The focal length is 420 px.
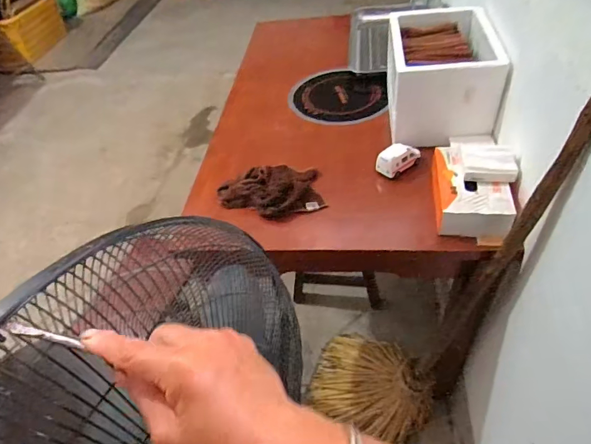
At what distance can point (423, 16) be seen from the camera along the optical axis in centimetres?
103.5

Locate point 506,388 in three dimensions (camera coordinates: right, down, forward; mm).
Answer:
(400, 316, 807)

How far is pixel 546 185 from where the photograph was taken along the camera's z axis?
621 mm

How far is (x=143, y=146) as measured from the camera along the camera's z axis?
2292mm

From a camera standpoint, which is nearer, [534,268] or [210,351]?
[210,351]

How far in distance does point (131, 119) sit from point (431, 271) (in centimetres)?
197.5

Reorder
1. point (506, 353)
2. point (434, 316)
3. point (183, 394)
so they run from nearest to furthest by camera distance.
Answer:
1. point (183, 394)
2. point (506, 353)
3. point (434, 316)

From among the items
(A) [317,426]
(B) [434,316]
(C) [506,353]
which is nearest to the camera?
(A) [317,426]

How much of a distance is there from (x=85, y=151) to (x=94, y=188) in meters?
0.342

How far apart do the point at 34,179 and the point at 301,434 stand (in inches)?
94.46

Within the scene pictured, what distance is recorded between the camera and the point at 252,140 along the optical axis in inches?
40.51

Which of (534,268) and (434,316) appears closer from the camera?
(534,268)

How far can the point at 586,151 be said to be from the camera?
0.574 metres

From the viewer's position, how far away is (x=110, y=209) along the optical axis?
198.9 cm

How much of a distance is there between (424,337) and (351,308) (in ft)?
0.913

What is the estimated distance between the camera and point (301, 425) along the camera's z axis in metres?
0.257

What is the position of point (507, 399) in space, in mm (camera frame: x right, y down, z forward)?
(395, 329, 791)

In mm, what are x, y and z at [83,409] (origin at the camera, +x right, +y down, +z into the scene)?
(-138, 122, 274)

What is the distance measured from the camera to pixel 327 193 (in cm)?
94.3

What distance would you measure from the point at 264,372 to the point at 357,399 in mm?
1085

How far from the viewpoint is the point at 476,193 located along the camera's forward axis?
2.684 feet

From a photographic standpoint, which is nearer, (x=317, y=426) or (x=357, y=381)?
(x=317, y=426)
